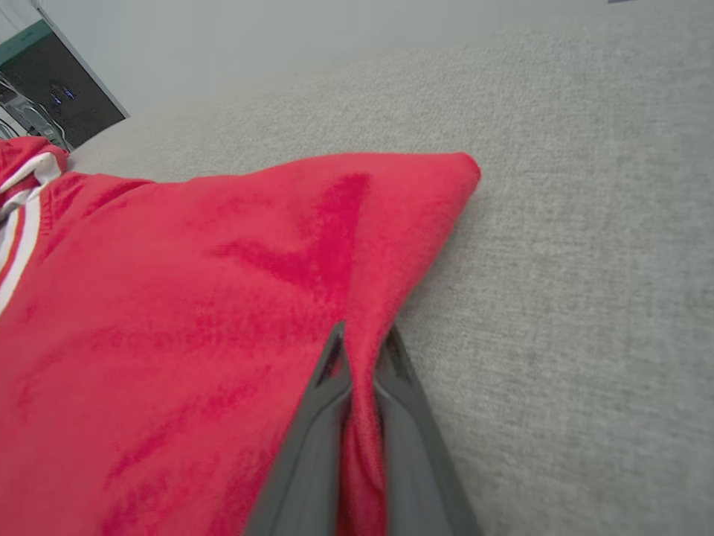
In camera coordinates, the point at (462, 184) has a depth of 0.111 m.
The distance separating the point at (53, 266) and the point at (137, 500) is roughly 0.125 m.
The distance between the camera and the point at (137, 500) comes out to 0.084 m.
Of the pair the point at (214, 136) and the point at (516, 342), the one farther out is the point at (214, 136).
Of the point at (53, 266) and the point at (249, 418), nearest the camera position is the point at (249, 418).
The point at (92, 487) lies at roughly 0.089 m from the camera.
